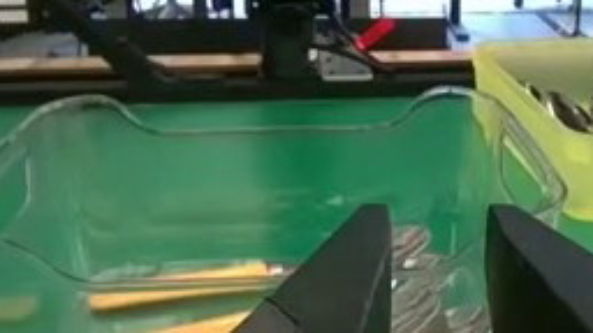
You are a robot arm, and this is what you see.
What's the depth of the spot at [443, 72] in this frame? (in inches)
Roughly 30.1 inches.

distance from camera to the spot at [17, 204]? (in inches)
Estimated at 15.4 inches.

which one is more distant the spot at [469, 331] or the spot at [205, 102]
The spot at [205, 102] is the farther one.

